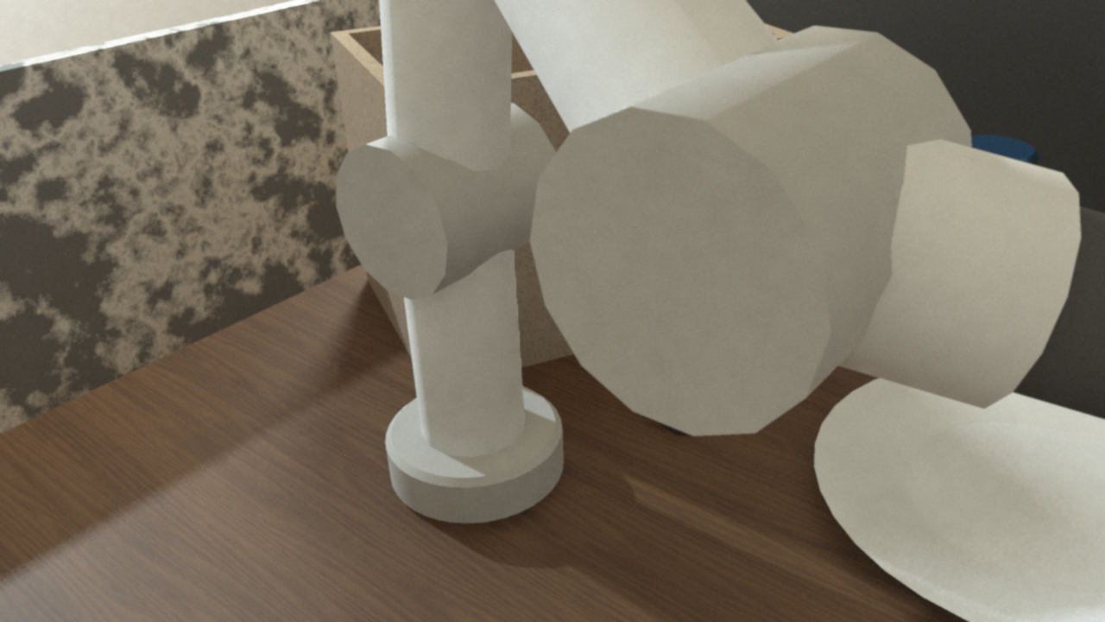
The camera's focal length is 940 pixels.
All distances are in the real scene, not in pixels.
From the point at (939, 440) to the point at (1039, 444) it is 6.2cm.
Relative to the camera, the point at (1039, 444) sits at a depth of 60.6cm.
The point at (1014, 370) and the point at (120, 386) are 65.6cm apart.
Comparing how far the point at (939, 440) and the point at (652, 118) are from the camera, the farther is the point at (939, 440).
Depth-wise, of the point at (1014, 370) and the point at (120, 386), the nearer is the point at (1014, 370).
The z-distance from the camera to the point at (951, 466) is 59.0cm.
Along the camera's viewing axis, the point at (1054, 418) is 62.5cm out.
